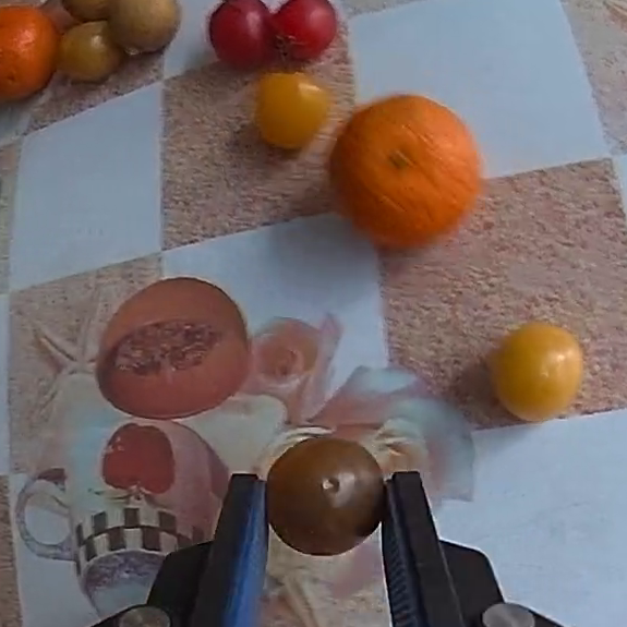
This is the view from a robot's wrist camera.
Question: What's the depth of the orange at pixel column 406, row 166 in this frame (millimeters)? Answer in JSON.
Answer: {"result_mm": 145}

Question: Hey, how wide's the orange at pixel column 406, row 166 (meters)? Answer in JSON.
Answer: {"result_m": 0.035}

